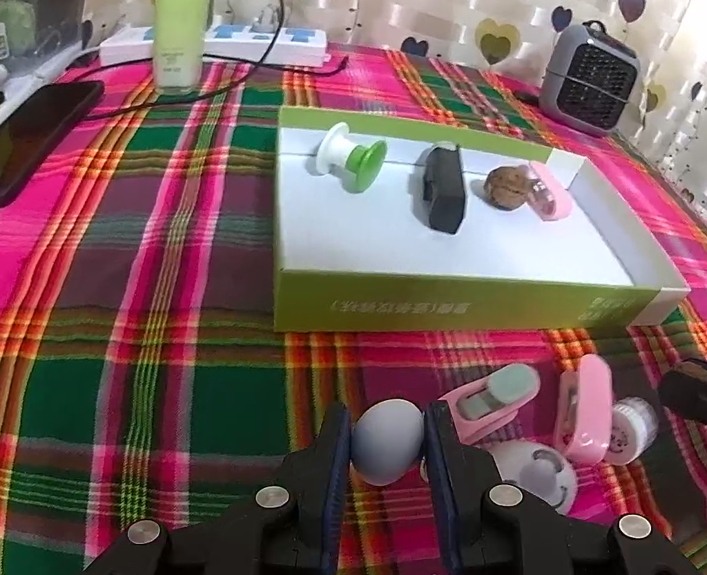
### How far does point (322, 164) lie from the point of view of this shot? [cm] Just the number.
24.6

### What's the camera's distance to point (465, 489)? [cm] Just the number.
7.7

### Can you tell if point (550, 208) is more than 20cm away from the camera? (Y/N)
Y

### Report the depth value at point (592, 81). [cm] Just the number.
40.6

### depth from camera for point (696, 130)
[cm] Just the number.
68.2

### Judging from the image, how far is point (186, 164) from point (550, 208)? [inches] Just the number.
9.5

